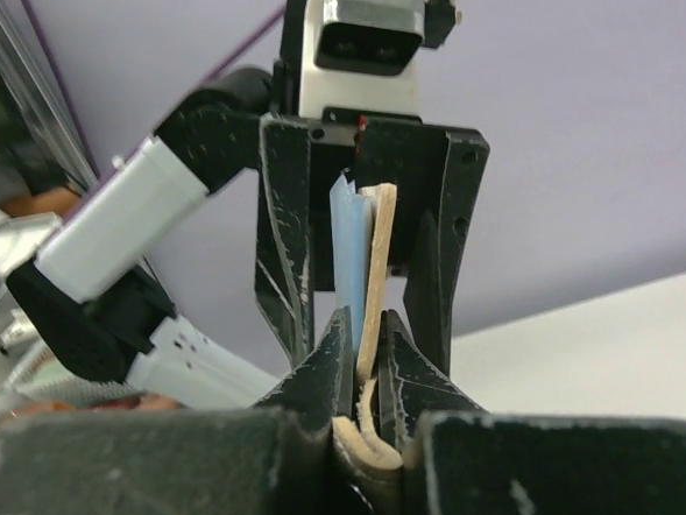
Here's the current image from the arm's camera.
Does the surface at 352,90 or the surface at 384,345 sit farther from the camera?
the surface at 352,90
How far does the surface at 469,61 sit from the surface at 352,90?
46.9 cm
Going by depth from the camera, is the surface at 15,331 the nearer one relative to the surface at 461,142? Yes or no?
no
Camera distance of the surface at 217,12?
60.9 cm
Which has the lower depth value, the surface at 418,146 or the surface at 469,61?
the surface at 418,146
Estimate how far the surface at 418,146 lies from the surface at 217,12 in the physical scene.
47.8 cm
